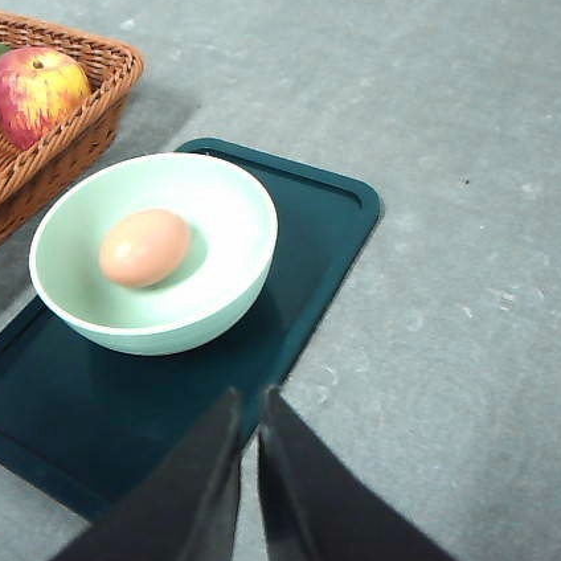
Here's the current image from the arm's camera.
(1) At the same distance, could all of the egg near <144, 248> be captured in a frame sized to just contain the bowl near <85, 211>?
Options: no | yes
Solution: yes
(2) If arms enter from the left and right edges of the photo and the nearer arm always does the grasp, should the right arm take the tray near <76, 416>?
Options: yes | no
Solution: no
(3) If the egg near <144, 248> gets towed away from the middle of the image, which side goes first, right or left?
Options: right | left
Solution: left
